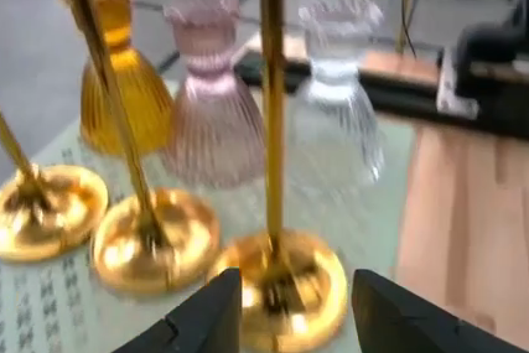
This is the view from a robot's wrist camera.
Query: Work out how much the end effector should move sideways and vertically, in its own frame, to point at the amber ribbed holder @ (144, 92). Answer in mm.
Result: Left by 86 mm, up by 42 mm.
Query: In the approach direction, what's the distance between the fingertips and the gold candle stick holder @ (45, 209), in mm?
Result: 97 mm.
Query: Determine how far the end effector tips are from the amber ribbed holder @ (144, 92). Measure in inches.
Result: 7.6 in.
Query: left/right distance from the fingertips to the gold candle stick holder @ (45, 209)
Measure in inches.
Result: Left by 4.8 in.
